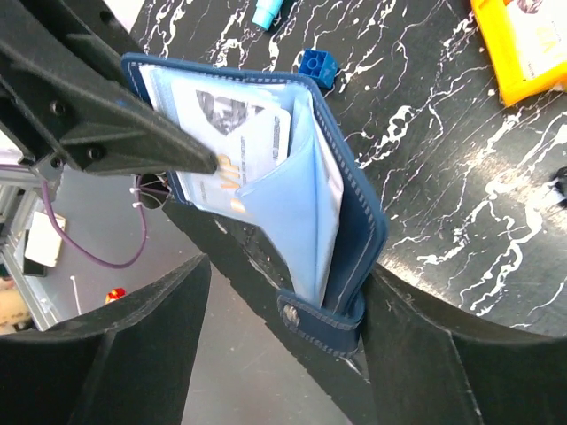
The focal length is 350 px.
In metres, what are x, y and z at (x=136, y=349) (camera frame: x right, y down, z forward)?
(-0.032, 0.029, 0.074)

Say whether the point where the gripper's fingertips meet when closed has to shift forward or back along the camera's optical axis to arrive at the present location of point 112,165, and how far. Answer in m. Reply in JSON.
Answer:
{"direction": "forward", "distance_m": 0.044}

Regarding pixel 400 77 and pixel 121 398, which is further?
pixel 400 77

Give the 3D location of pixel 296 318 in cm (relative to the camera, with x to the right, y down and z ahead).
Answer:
(0.5, 4.5, 15.2)

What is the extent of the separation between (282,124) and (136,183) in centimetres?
55.0

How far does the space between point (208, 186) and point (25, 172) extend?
75.7 centimetres

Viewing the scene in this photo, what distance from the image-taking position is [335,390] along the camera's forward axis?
0.440 meters

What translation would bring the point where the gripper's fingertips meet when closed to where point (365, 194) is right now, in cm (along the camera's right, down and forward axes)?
(2.6, -2.6, -4.4)

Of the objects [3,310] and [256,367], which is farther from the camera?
[3,310]

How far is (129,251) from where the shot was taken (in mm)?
640

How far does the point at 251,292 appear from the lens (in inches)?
19.91

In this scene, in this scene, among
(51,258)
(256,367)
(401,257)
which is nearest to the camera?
(401,257)

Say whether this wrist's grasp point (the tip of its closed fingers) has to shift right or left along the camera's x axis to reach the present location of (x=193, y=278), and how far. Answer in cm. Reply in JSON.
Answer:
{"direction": "left", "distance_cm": 2.9}

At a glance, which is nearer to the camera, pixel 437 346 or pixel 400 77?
pixel 437 346

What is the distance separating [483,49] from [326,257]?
0.368 metres

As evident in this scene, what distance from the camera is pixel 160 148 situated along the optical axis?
173 mm

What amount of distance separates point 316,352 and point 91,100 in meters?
0.399

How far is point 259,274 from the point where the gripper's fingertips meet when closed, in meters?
0.358

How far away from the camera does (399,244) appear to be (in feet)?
1.337

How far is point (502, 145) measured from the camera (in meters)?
0.359

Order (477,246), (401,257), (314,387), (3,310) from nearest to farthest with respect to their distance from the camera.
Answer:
(477,246) → (401,257) → (314,387) → (3,310)

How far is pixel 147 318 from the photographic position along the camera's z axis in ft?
0.264

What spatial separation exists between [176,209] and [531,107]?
1.643 feet

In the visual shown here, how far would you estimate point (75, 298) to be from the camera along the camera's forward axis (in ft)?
2.364

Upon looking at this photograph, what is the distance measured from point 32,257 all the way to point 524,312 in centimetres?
88.6

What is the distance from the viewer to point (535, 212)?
34.4 centimetres

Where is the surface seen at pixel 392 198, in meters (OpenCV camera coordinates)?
(0.129, -0.021, 0.412)
